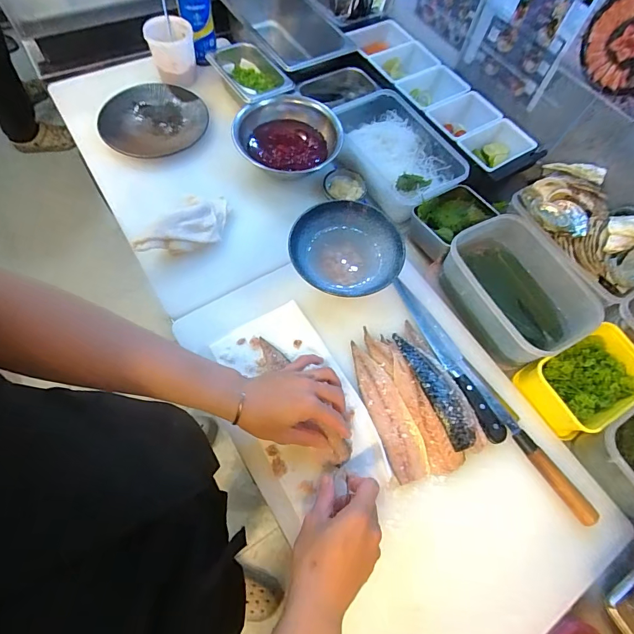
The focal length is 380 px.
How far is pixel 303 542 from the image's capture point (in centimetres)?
40.4

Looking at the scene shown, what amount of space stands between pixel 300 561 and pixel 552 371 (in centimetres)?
45.2

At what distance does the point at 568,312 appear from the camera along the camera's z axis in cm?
58.2

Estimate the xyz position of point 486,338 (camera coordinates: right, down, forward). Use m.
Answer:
(0.271, 0.034, 0.611)

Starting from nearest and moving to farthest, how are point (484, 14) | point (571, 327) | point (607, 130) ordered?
point (571, 327), point (607, 130), point (484, 14)

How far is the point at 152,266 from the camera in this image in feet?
1.99

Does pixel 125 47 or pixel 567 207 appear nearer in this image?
pixel 567 207

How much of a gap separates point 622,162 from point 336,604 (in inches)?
30.76

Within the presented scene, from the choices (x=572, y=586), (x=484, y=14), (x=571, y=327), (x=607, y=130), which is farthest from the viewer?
(x=484, y=14)

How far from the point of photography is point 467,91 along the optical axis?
0.77 meters

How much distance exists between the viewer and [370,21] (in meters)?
0.85

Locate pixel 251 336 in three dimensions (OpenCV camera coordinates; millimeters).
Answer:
(-100, 30, 581)

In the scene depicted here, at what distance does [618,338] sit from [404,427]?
37.5 centimetres

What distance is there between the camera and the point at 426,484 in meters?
0.51

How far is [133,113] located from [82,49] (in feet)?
0.72

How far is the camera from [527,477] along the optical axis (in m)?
0.52

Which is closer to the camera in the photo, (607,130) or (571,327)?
(571,327)

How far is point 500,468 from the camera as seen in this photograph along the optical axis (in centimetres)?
52.1

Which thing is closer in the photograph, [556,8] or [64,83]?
[556,8]

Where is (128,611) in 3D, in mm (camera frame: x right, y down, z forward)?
(-183, 286, 372)

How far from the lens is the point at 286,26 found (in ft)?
3.21

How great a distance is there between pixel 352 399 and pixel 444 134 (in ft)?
1.76

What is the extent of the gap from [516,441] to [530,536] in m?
0.12
